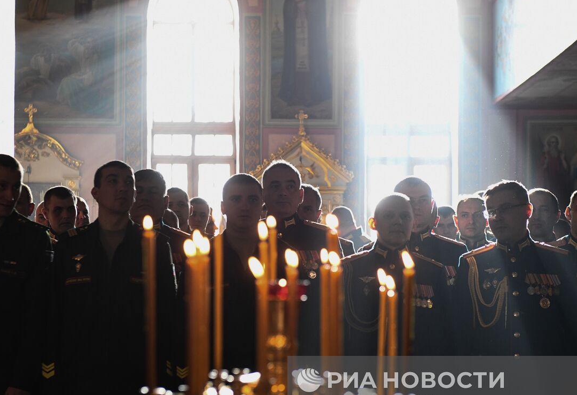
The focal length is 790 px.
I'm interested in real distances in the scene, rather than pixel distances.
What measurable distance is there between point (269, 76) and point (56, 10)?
4414 millimetres

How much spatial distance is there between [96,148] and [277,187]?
11886mm

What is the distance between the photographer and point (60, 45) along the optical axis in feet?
51.5

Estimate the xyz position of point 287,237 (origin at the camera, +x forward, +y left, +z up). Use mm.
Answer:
(4402, 8, -223)

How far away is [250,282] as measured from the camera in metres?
3.57

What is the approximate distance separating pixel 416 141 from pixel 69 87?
705 centimetres

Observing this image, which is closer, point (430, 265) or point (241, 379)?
point (241, 379)

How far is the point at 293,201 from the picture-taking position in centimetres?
431

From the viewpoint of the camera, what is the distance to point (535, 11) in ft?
38.9

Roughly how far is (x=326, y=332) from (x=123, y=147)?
1460 centimetres

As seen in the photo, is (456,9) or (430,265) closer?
(430,265)

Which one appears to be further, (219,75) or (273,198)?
(219,75)

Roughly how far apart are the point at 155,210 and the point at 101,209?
2.62 ft

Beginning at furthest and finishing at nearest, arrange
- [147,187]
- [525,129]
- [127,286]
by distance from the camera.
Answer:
1. [525,129]
2. [147,187]
3. [127,286]

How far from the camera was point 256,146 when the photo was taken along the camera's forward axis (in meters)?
15.5

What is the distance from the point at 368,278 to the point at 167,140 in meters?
13.0

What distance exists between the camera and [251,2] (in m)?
15.8

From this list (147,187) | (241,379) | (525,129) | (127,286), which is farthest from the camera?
(525,129)

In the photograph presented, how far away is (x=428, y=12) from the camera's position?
16735mm

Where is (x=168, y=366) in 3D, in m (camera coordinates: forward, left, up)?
(3.66, 0.55, -0.78)

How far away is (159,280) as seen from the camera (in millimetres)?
3690

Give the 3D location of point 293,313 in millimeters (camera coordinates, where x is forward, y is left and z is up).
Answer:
(1398, -8, -205)

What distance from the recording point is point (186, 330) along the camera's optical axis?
3606 millimetres
